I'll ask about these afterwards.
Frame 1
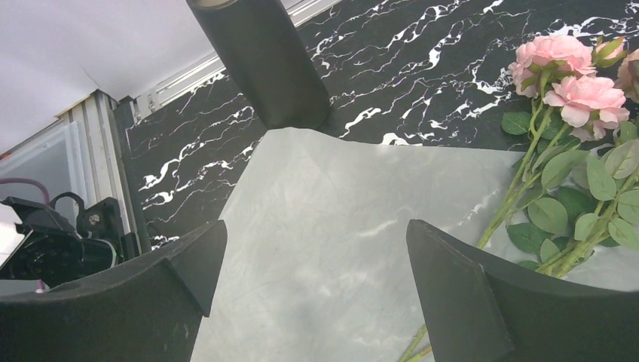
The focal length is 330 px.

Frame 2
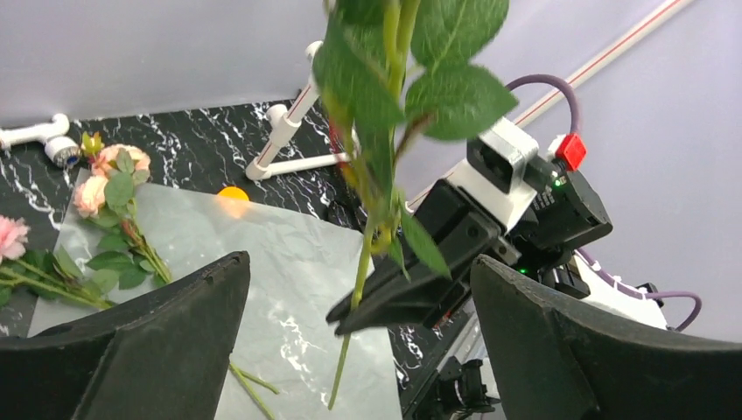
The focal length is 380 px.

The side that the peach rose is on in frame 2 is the left.
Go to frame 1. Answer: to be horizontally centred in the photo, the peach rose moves left.
